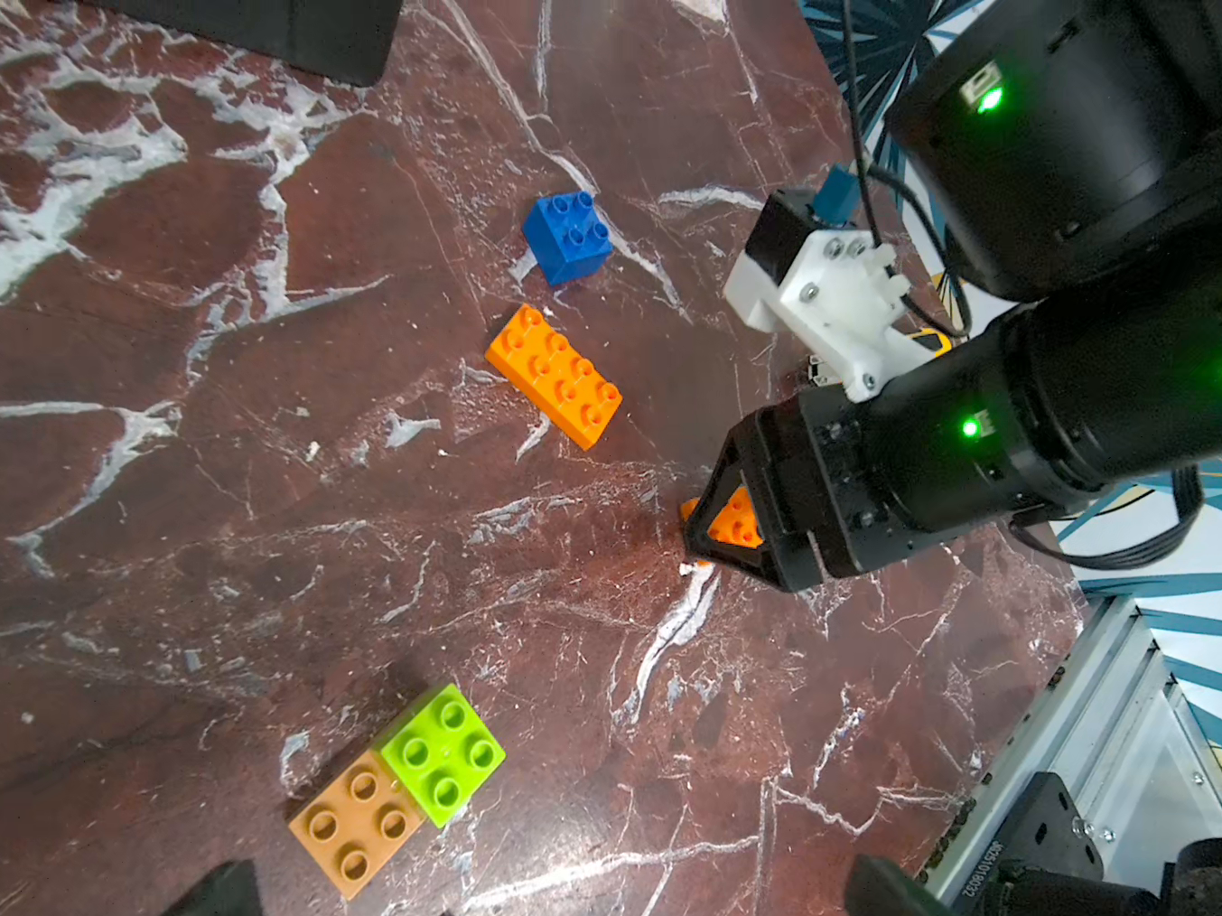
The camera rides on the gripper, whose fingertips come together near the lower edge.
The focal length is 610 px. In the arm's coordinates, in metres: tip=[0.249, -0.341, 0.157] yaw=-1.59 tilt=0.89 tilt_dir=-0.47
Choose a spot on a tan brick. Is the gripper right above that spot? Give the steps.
Tan brick: at (356, 824)
Spot straight below the gripper: (366, 808)
Gap right in the picture ≈ -0.003 m
Gap up in the picture ≈ -0.004 m
Picture right, in the arm's axes = (cos(yaw), sin(yaw)) = (cos(-1.59), sin(-1.59)) = (-0.019, -1.000)
Picture up, in the arm's axes = (-sin(yaw), cos(yaw)) = (1.000, -0.019)
Move = gap right × picture right + gap up × picture up = -0.003 × (-0.019, -1.000) + (-0.004) × (1.000, -0.019) = (-0.004, 0.003) m
New position = tip + move = (0.249, -0.341) + (-0.004, 0.003) = (0.245, -0.338) m
Length of the move = √((-0.004)² + 0.003²) = 0.005 m
Lined up (within 0.02 m)? 0.005 < 0.02, so yes
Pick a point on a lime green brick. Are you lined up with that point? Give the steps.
Lime green brick: at (446, 756)
Spot straight below the gripper: (366, 808)
Gap right in the picture ≈ 0.021 m
Gap up in the picture ≈ 0.016 m
Picture right, in the arm's axes = (cos(yaw), sin(yaw)) = (cos(-1.59), sin(-1.59)) = (-0.019, -1.000)
Picture up, in the arm's axes = (-sin(yaw), cos(yaw)) = (1.000, -0.019)
Move = gap right × picture right + gap up × picture up = 0.021 × (-0.019, -1.000) + 0.016 × (1.000, -0.019) = (0.016, -0.021) m
New position = tip + move = (0.249, -0.341) + (0.016, -0.021) = (0.265, -0.362) m
Length of the move = √(0.016² + (-0.021)²) = 0.026 m
Lined up (within 0.02 m)? 0.026 ≥ 0.02, so no
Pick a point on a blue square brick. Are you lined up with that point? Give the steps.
Blue square brick: at (568, 237)
Spot straight below the gripper: (366, 808)
Gap right in the picture ≈ 0.069 m
Gap up in the picture ≈ 0.235 m
Picture right, in the arm's axes = (cos(yaw), sin(yaw)) = (cos(-1.59), sin(-1.59)) = (-0.019, -1.000)
Picture up, in the arm's axes = (-sin(yaw), cos(yaw)) = (1.000, -0.019)
Move = gap right × picture right + gap up × picture up = 0.069 × (-0.019, -1.000) + 0.235 × (1.000, -0.019) = (0.234, -0.073) m
New position = tip + move = (0.249, -0.341) + (0.234, -0.073) = (0.483, -0.414) m
Length of the move = √(0.234² + (-0.073)²) = 0.245 m
Lined up (within 0.02 m)? 0.245 ≥ 0.02, so no
